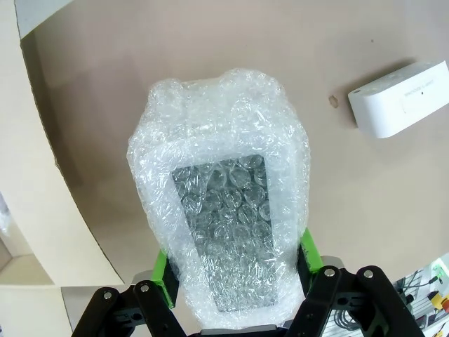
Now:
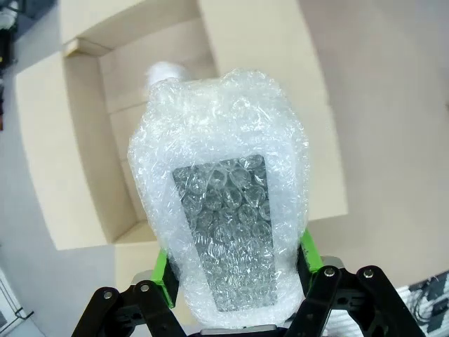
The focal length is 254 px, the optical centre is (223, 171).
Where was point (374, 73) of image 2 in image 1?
[184, 72]
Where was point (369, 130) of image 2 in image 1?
hidden
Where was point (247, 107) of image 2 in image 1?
moved
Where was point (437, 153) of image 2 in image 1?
[311, 170]
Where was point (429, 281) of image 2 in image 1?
hidden
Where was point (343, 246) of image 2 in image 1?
hidden
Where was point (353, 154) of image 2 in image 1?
hidden
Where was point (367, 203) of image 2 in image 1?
hidden
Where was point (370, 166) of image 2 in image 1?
hidden
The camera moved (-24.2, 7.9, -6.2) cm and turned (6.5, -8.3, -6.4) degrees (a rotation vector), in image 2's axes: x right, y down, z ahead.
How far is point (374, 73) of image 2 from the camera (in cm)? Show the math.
Same point in image 1: (184, 72)
Lens distortion: too large to triangulate
Depth by eye: about 34.7 cm
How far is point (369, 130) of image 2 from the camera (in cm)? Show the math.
Same point in image 1: hidden, so can't triangulate
Depth by eye: about 36.9 cm
